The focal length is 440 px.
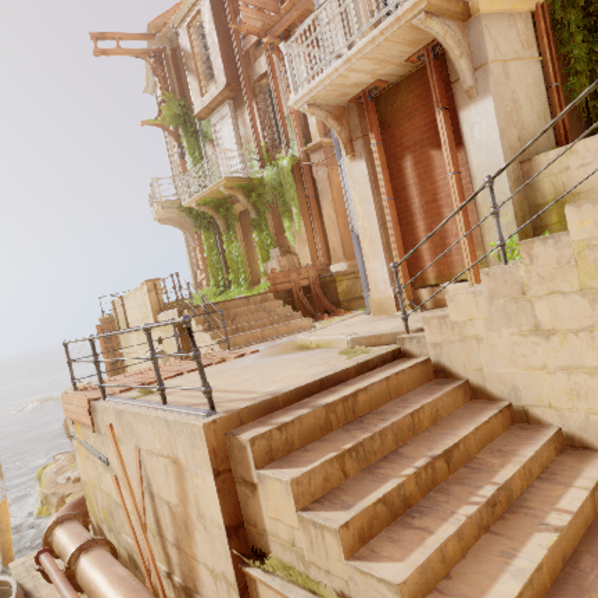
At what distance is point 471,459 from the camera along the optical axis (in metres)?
4.35

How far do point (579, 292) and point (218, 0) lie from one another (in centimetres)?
1902

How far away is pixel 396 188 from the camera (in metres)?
9.00

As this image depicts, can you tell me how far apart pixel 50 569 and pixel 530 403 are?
690 cm

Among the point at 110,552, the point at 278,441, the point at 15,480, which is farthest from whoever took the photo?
the point at 15,480

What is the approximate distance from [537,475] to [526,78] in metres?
5.88

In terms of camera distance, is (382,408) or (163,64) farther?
(163,64)

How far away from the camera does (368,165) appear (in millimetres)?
9013

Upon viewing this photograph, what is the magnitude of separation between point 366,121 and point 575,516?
7.32m

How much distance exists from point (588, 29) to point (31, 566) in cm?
1403

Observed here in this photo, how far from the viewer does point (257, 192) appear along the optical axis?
17718 mm

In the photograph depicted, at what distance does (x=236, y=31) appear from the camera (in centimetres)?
1761

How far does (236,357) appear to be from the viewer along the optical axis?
27.8ft

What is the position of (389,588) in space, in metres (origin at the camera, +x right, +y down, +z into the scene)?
(0.59, 1.90, 2.87)

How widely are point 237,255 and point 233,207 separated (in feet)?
6.95

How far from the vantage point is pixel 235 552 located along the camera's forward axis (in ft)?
12.9

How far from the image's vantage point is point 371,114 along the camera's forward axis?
8.57 meters

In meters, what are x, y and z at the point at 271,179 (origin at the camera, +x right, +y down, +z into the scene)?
(-1.05, -4.48, 16.82)

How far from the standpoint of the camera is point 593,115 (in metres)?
7.17

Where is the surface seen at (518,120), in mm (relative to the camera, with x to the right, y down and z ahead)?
(3342, -2721, 6872)

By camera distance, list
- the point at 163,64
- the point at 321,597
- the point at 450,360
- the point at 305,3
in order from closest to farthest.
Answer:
the point at 321,597, the point at 450,360, the point at 305,3, the point at 163,64

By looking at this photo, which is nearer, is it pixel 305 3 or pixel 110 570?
pixel 110 570

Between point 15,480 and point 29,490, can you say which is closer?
point 29,490
